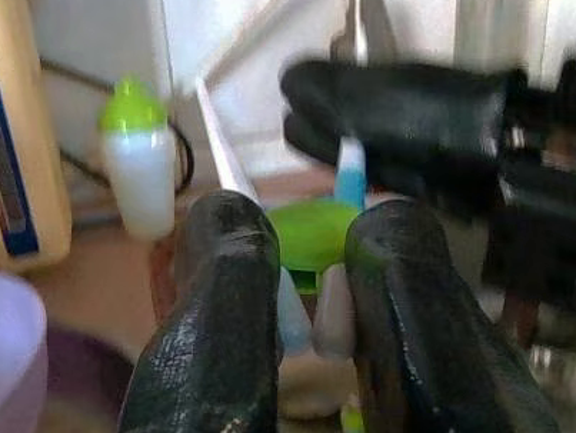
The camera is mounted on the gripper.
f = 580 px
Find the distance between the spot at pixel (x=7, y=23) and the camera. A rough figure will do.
approximately 29 centimeters
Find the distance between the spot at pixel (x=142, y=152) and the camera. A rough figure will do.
approximately 39 centimeters
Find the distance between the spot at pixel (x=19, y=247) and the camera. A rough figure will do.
approximately 33 centimeters
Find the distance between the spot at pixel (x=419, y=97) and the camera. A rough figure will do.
approximately 14 centimeters
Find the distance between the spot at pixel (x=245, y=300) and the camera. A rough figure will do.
approximately 7 centimeters
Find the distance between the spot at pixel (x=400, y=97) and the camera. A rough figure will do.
approximately 15 centimeters
